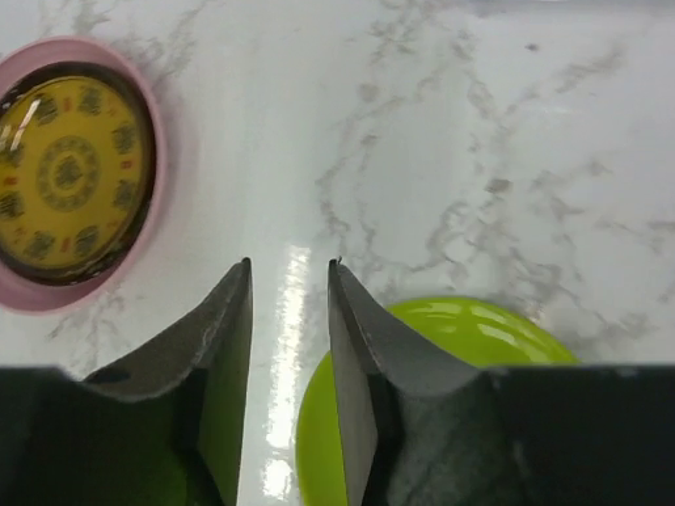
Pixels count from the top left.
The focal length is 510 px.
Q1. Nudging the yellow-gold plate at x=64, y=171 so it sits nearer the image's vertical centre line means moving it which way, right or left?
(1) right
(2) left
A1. (1)

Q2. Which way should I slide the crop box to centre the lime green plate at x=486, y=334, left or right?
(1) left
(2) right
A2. (2)

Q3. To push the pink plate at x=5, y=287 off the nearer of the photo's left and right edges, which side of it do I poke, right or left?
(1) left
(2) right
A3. (2)

